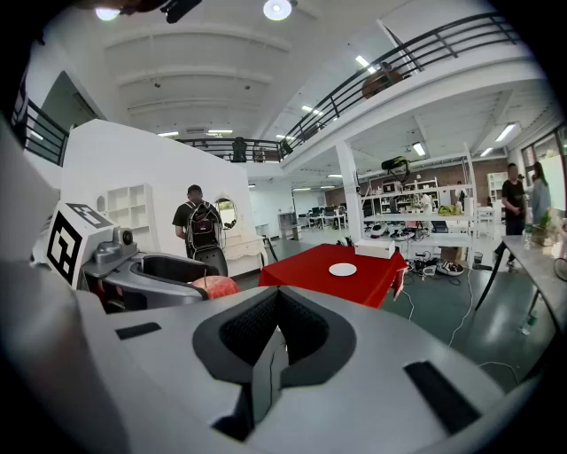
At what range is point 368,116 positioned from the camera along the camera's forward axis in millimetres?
1707

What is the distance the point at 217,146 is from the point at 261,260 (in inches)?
155.28

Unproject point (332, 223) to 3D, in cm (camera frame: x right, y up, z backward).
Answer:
(278.9, 1.4, -698.4)

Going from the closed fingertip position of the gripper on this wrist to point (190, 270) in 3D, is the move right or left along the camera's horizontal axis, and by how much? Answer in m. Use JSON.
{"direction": "left", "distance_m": 0.120}

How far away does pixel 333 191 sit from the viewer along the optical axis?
7059 mm

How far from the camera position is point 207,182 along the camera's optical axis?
2.10m

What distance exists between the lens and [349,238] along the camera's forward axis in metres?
2.65

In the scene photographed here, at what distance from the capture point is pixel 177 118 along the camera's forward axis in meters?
4.08

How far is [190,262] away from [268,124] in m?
6.43

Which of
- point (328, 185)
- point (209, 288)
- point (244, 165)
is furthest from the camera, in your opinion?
point (328, 185)

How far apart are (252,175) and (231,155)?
111.2 centimetres

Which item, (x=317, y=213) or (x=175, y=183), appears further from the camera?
(x=317, y=213)

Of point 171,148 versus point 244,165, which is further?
point 244,165

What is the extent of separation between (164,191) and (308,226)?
6072mm

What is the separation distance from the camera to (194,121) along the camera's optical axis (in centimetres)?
467.0

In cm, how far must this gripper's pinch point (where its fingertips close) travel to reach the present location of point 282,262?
92.0

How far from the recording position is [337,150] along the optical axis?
2.49 metres

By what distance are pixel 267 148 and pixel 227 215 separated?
137.33 inches

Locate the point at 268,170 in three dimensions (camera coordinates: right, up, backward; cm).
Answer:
(-39.3, 169.4, -414.9)

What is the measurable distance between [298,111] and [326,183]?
12.056 feet

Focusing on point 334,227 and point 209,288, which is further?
point 334,227

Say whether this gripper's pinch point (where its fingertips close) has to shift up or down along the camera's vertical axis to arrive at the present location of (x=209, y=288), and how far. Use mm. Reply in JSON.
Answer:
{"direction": "down", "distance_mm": 21}

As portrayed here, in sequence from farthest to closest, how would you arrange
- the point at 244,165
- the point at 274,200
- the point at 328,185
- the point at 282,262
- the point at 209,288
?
the point at 328,185, the point at 274,200, the point at 244,165, the point at 282,262, the point at 209,288

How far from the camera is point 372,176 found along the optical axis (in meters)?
2.24

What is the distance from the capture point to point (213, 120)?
496.5cm

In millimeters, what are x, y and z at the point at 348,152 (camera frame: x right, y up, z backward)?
(1372, 1429, -2379)

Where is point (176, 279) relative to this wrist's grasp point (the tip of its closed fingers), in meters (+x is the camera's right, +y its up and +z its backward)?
(-0.141, -0.027, -0.047)
